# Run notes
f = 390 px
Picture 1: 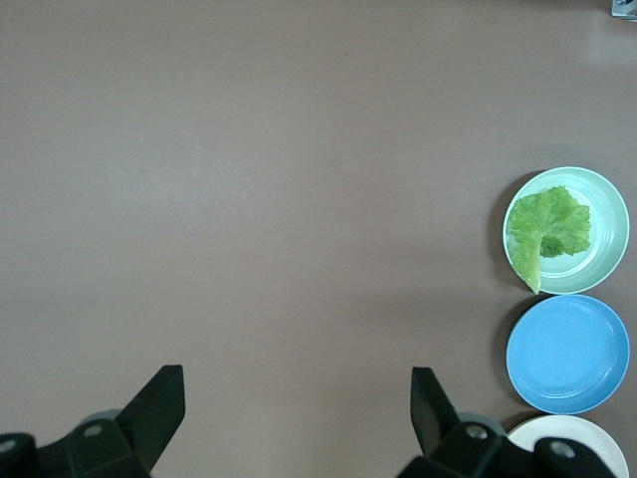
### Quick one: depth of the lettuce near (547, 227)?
593 mm

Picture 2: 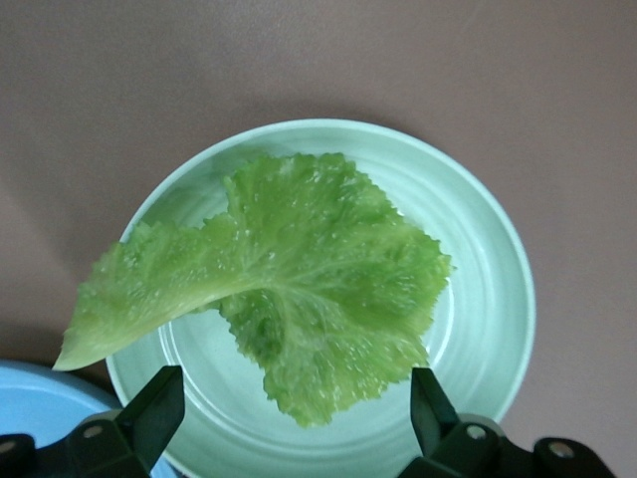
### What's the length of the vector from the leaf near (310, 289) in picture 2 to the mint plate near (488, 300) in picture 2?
89 mm

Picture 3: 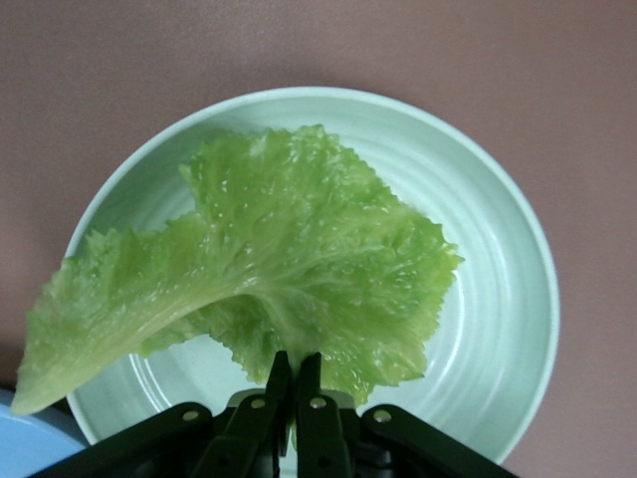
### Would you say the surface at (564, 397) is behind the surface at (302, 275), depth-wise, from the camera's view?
yes

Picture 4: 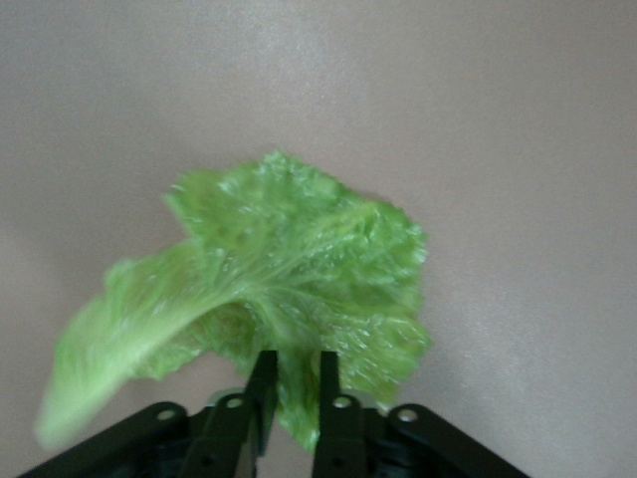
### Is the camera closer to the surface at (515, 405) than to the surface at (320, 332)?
no

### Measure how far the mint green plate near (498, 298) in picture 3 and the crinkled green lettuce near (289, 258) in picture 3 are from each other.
93 mm

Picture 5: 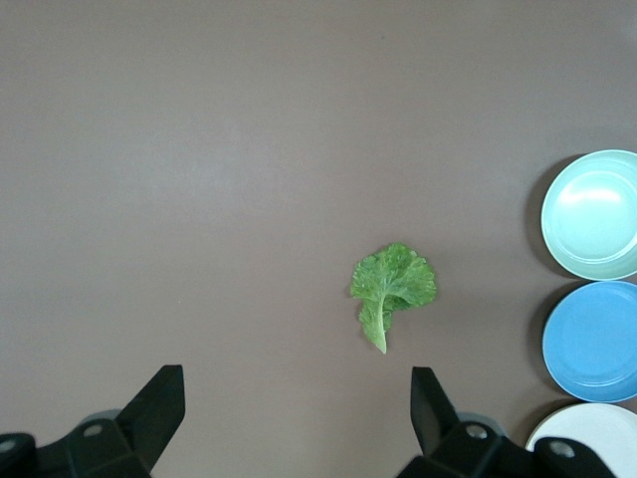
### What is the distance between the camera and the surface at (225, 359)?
651 mm

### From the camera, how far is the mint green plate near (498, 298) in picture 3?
164 mm

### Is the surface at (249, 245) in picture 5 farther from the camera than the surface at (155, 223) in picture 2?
yes

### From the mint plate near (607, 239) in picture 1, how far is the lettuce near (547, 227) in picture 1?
108 mm

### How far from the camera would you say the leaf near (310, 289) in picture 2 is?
172 mm

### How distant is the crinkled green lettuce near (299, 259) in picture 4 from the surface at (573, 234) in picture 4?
136 mm

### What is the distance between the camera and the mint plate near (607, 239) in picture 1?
610 mm

